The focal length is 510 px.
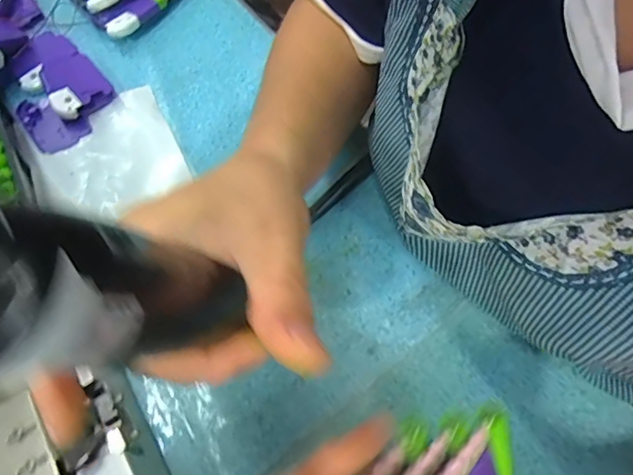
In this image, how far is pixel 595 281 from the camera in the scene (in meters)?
0.230

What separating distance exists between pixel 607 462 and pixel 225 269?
0.267m

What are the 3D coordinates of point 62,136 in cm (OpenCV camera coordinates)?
(-21.5, -8.6, 40.9)

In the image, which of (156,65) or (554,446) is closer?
(554,446)

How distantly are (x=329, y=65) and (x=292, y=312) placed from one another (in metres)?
0.213

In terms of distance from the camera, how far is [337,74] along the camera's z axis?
1.065 feet

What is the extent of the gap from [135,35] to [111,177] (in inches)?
6.07

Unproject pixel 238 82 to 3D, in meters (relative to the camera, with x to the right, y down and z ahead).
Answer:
(-0.070, -0.139, 0.443)

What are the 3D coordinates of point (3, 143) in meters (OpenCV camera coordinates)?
(-0.231, -0.069, 0.354)

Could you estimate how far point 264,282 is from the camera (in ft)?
0.550

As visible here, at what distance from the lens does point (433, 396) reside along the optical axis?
329 millimetres

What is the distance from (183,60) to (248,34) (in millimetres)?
69

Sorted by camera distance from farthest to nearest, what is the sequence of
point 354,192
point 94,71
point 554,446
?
point 94,71
point 354,192
point 554,446

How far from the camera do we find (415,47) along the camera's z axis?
25.4 centimetres

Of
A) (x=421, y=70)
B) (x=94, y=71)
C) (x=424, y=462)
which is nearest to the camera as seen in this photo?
(x=424, y=462)

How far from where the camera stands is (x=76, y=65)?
0.433 m

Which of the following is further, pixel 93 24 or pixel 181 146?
pixel 93 24

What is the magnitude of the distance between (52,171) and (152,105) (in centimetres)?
10.1

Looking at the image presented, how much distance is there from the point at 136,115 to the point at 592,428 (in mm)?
402

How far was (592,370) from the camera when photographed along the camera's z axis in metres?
0.337

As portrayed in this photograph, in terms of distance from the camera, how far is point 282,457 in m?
0.311

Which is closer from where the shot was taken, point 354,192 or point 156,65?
point 354,192

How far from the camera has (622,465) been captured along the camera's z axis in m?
0.315
